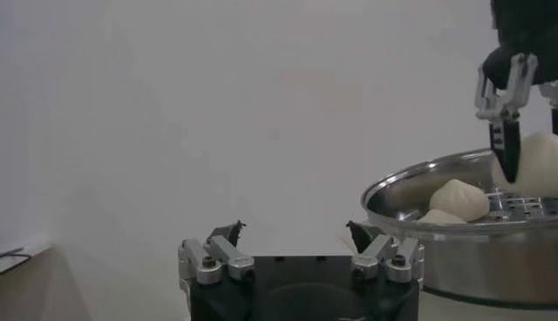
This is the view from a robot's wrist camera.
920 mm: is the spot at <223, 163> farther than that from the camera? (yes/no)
no
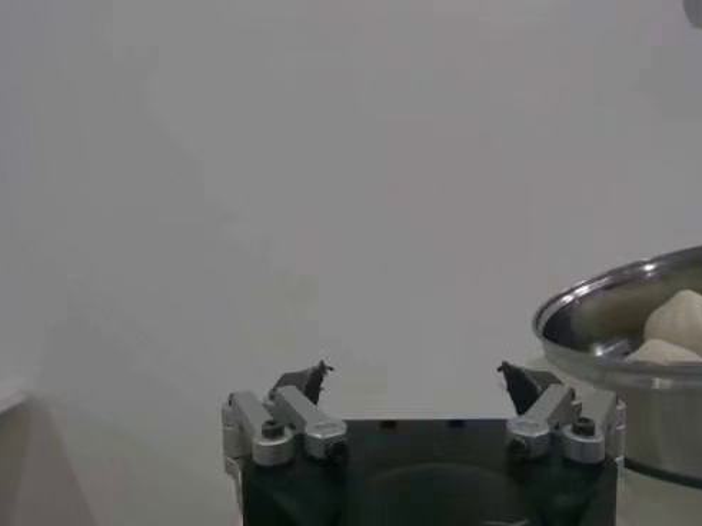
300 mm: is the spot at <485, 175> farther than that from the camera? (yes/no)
yes
